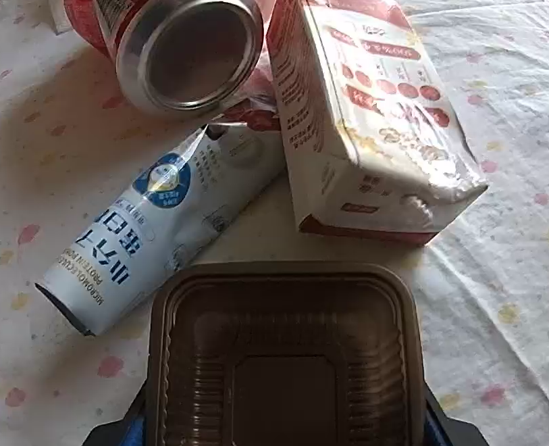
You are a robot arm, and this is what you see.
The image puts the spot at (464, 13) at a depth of 224 mm.
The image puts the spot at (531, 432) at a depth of 105 mm.
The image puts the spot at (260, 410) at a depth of 102 mm.
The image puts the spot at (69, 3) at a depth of 169 mm.
